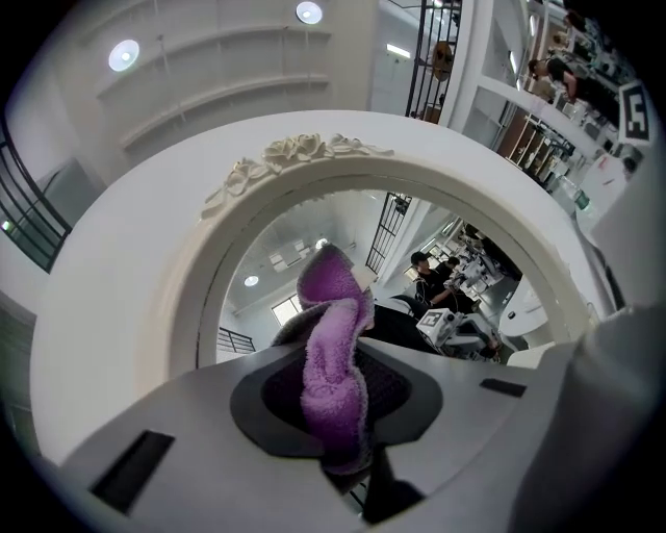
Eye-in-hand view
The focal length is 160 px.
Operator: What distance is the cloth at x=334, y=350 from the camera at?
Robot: Its depth is about 77 mm.
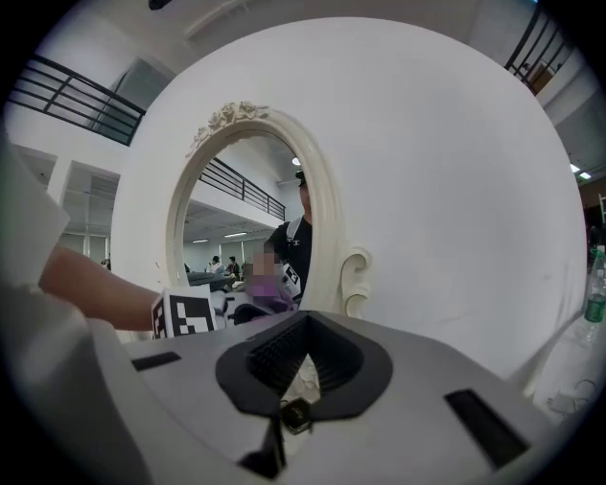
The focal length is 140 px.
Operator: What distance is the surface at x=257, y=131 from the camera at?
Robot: Its depth is about 318 mm.
